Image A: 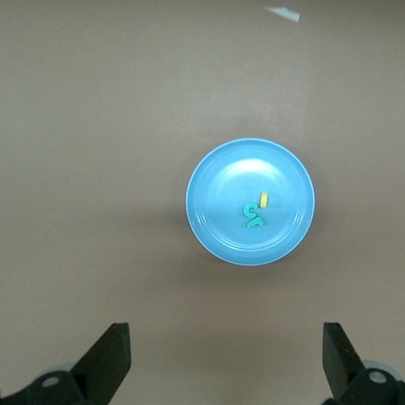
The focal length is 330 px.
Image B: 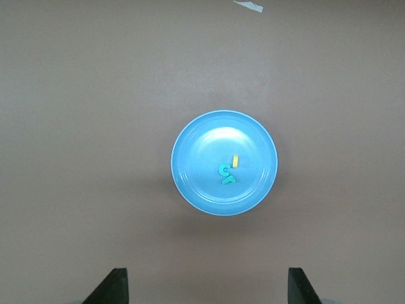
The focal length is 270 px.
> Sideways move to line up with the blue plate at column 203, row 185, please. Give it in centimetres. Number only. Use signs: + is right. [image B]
-3
